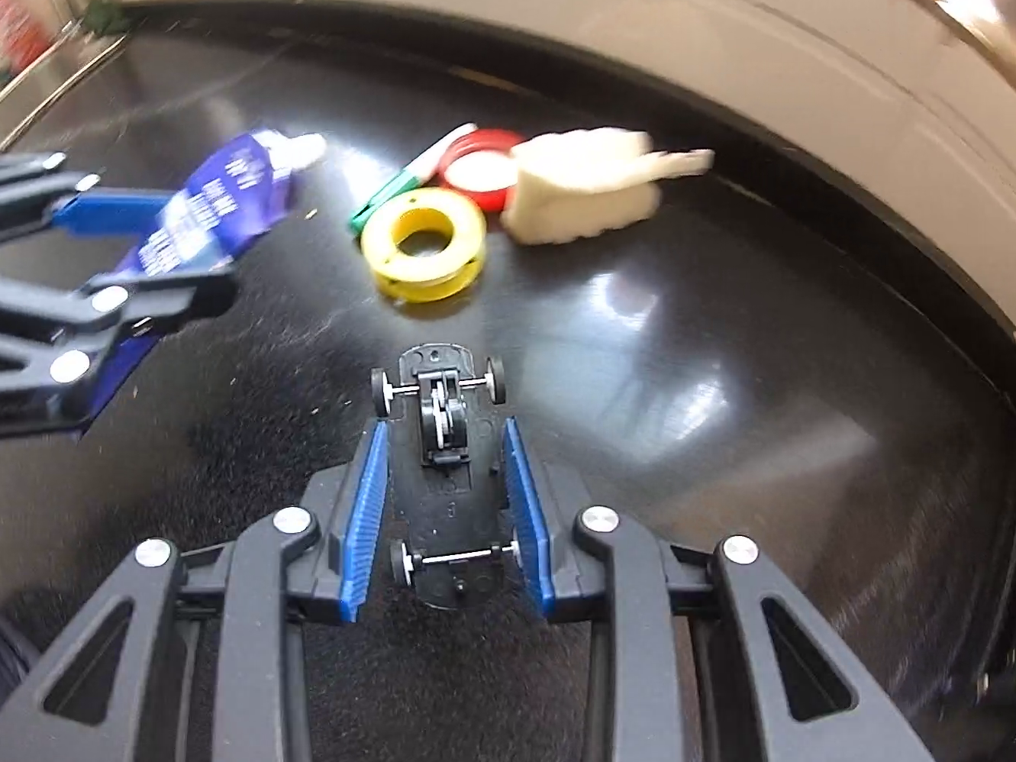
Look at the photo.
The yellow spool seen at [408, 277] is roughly 60 mm across.
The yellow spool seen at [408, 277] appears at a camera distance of 211 mm.
